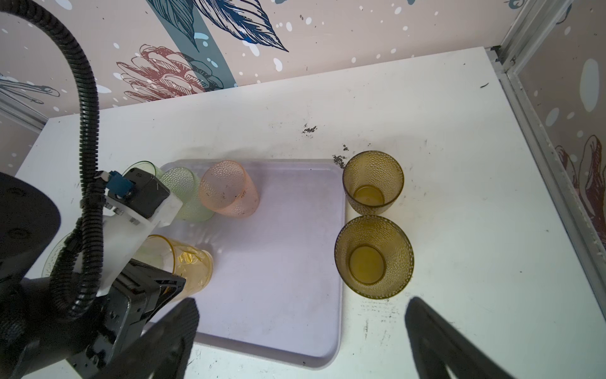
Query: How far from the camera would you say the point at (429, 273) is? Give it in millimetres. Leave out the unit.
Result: 282
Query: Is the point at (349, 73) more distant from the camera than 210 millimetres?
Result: yes
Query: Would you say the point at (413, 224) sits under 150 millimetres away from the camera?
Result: no
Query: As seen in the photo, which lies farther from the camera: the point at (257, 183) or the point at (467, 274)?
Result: point at (257, 183)
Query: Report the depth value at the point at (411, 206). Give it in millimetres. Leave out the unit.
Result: 319
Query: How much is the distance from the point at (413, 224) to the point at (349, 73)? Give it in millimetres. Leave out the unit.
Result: 310
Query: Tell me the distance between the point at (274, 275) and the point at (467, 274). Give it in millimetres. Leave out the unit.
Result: 259
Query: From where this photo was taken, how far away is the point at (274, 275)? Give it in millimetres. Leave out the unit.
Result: 319
